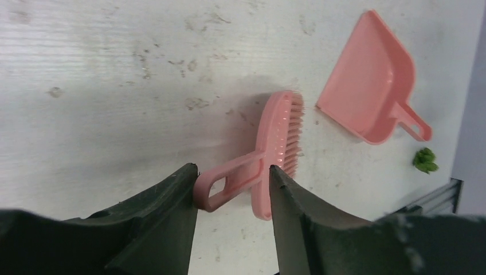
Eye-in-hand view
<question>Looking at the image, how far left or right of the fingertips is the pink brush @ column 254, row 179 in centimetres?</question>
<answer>From here, 1.4 cm right.</answer>
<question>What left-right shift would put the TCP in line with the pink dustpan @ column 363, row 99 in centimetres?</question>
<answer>Roughly 17.5 cm right for the pink dustpan @ column 363, row 99.</answer>
